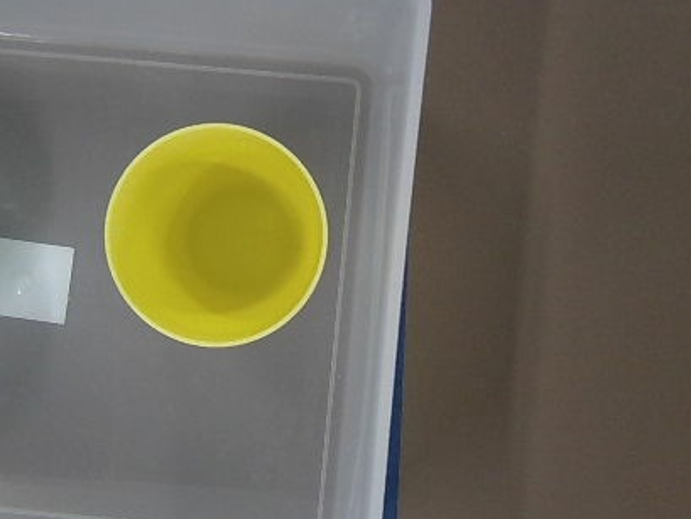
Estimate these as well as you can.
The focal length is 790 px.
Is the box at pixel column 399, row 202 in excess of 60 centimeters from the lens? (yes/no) no
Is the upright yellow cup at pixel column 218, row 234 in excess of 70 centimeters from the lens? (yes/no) no
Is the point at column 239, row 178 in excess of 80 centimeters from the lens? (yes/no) no
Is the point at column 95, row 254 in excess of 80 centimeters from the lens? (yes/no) no
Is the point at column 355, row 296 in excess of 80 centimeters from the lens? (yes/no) no
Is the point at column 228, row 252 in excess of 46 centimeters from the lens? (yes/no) no
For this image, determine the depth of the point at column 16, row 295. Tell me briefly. About 35 centimeters from the camera.
